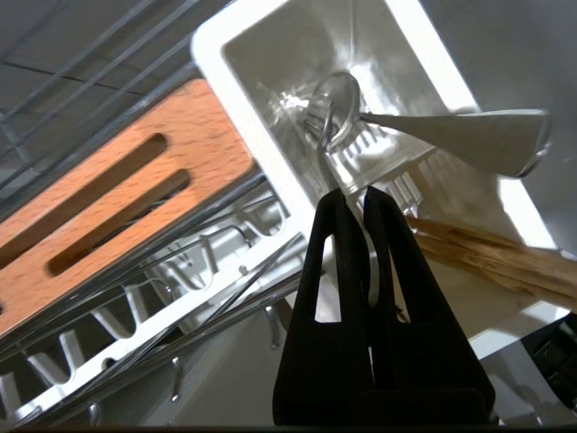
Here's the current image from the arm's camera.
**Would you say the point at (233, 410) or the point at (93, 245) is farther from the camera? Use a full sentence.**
Depth comparison of the point at (233, 410) and the point at (93, 245): the farther is the point at (233, 410).

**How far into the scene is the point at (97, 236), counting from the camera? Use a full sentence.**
Measured from the camera, the point at (97, 236) is 20.2 cm away.

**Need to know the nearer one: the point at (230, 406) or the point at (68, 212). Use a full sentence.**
Depth-wise, of the point at (230, 406) and the point at (68, 212), the nearer is the point at (68, 212).

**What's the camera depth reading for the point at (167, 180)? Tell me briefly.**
The depth of the point at (167, 180) is 18.8 cm.

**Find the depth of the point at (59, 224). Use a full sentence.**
From the lens, the point at (59, 224) is about 20.8 cm away.

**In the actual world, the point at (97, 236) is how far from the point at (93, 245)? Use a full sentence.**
The point at (93, 245) lies at a distance from the point at (97, 236) of about 0.8 cm.

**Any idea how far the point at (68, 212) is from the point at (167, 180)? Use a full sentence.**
As the crow flies, the point at (68, 212) to the point at (167, 180) is 5.9 cm.

